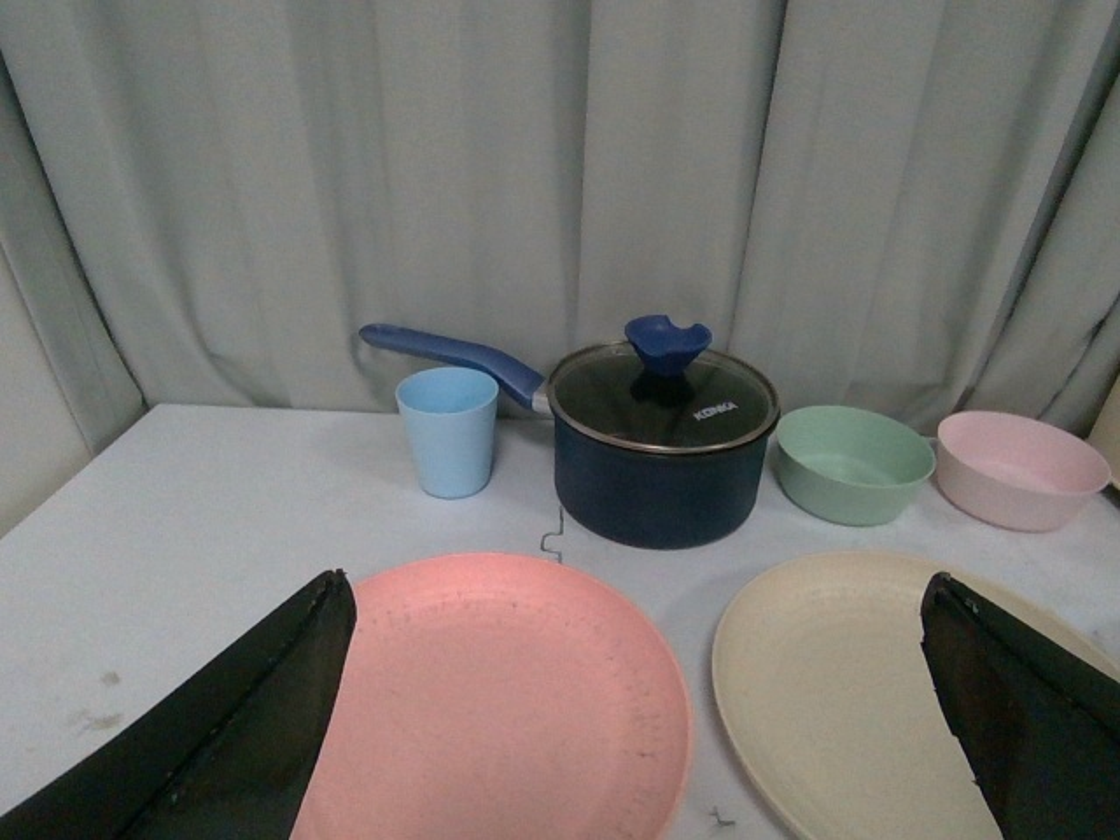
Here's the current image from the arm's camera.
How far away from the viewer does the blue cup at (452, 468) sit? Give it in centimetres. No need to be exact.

About 53 cm from the camera.

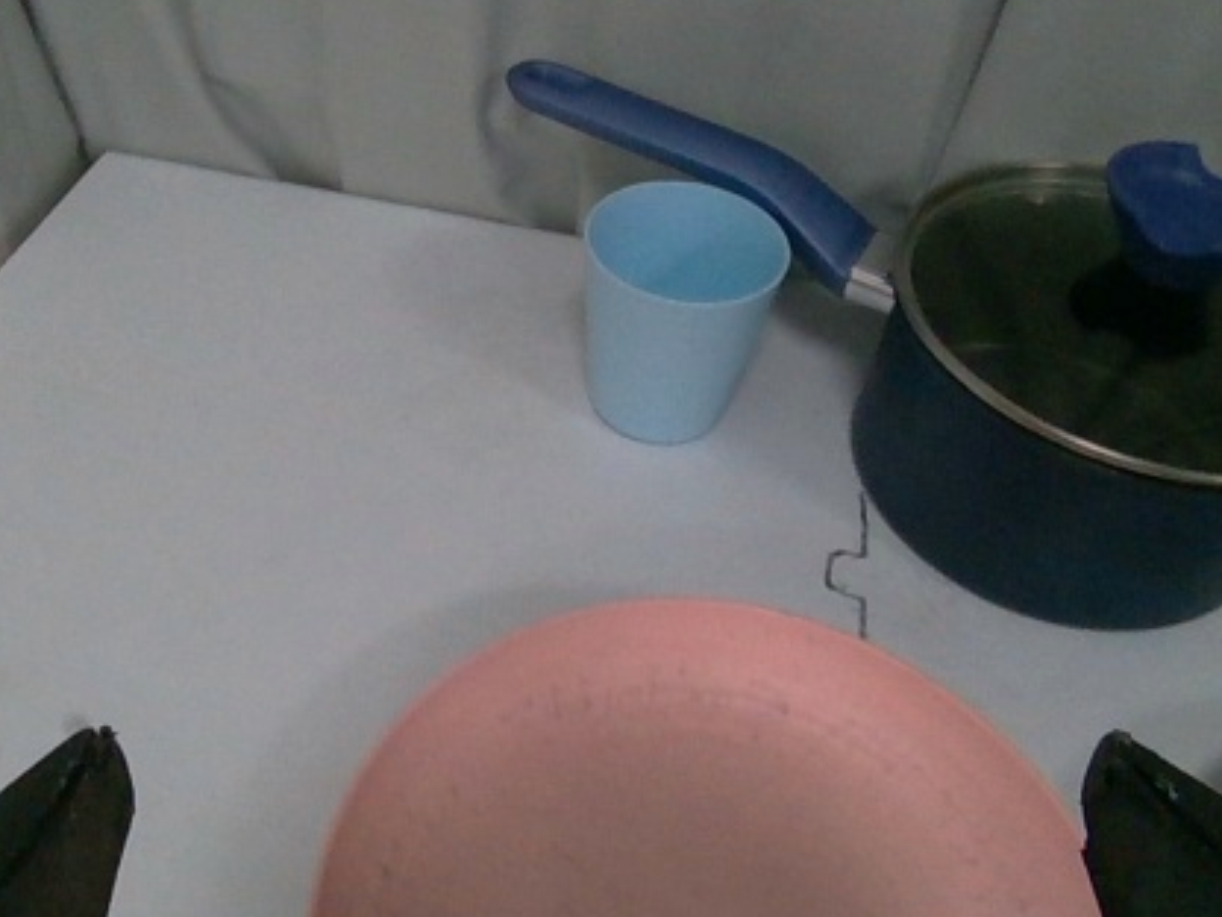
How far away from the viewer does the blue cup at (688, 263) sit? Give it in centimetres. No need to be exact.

About 47 cm from the camera.

